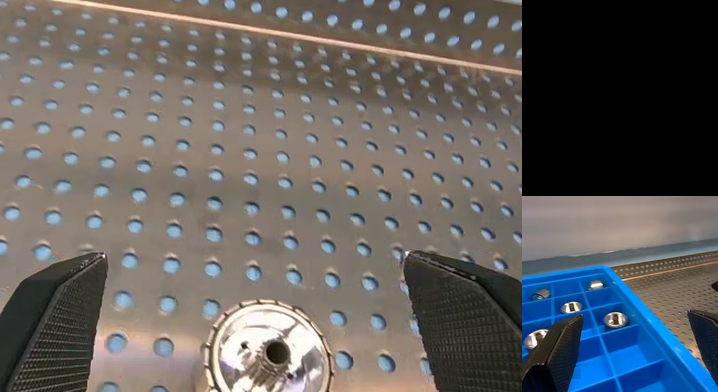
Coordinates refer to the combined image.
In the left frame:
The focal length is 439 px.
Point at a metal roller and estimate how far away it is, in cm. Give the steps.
Position in the image: (266, 368)
Edges: (203, 362), (329, 385)
Size in the image = √((329 − 203)² + (385 − 362)²) = 128 px
Real size ≈ 4.3 cm
Distance from the camera = focal length × real size ÷ size in the image = 439 × 4.3 ÷ 128 = 14.7 cm
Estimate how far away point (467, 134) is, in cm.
29.5
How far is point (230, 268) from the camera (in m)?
0.21
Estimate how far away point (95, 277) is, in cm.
9.6
